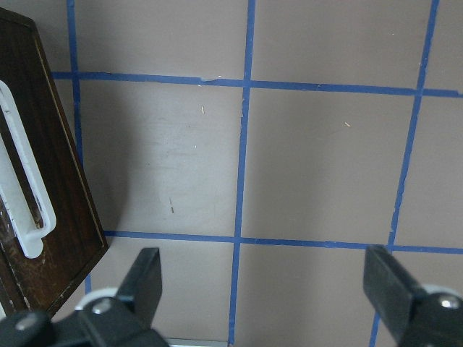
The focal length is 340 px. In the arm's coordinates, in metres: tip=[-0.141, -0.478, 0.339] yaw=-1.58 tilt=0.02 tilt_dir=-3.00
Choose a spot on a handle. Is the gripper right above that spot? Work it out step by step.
Handle: pixel (30, 236)
Going straight down, the gripper lands at: (249, 145)
Gap right in the picture ≈ -0.231 m
Gap up in the picture ≈ -0.066 m
Picture right, in the arm's axes = (cos(yaw), sin(yaw)) = (cos(-1.58), sin(-1.58)) = (-0.009, -1.000)
Picture up, in the arm's axes = (-sin(yaw), cos(yaw)) = (1.000, -0.009)
Move = gap right · picture right + gap up · picture up = -0.231 · (-0.009, -1.000) + (-0.066) · (1.000, -0.009) = (-0.064, 0.232) m
Goal = tip + move = (-0.141, -0.478) + (-0.064, 0.232) = (-0.205, -0.246) m
Length of the move = √((-0.064)² + 0.232²) = 0.241 m
Lined up (within 0.02 m)? 0.241 ≥ 0.02, so no
